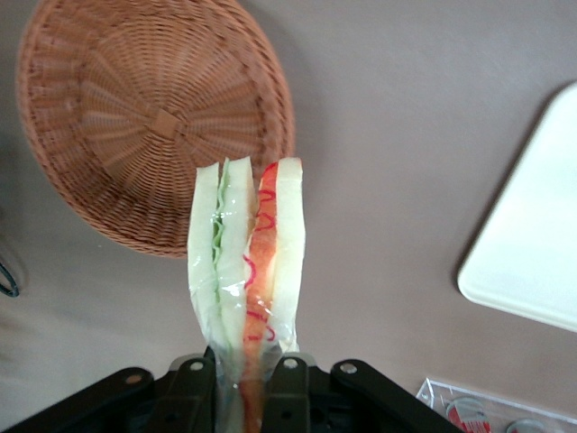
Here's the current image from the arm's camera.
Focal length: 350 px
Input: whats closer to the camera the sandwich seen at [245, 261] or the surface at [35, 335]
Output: the sandwich seen at [245, 261]
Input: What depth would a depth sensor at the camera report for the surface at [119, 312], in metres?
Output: 0.533m
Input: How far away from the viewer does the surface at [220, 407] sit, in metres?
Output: 0.114m
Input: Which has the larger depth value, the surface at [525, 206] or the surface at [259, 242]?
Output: the surface at [525, 206]
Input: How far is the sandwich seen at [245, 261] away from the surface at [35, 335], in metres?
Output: 0.626m
